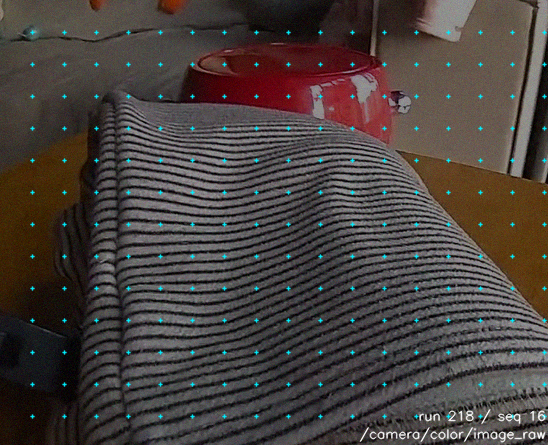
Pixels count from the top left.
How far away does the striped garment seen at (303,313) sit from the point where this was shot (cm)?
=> 15.3 cm
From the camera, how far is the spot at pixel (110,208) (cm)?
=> 18.5 cm
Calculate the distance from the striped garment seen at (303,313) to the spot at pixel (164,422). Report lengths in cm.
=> 4.7 cm
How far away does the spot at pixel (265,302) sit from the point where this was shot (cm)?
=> 16.0 cm
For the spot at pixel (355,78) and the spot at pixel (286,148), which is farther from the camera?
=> the spot at pixel (355,78)
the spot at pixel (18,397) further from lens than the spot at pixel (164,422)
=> yes
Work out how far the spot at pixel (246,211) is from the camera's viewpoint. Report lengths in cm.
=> 19.4 cm
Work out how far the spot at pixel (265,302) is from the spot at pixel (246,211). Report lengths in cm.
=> 4.3 cm
